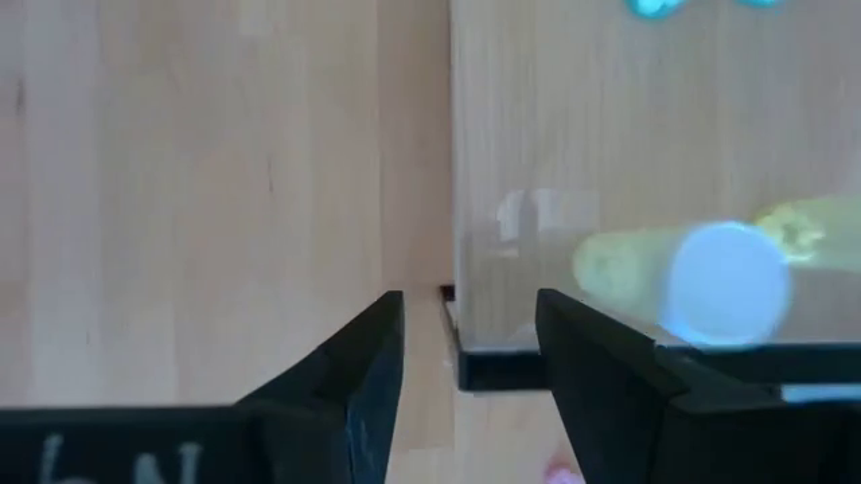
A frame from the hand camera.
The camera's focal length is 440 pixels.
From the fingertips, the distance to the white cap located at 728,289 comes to 0.056 meters.
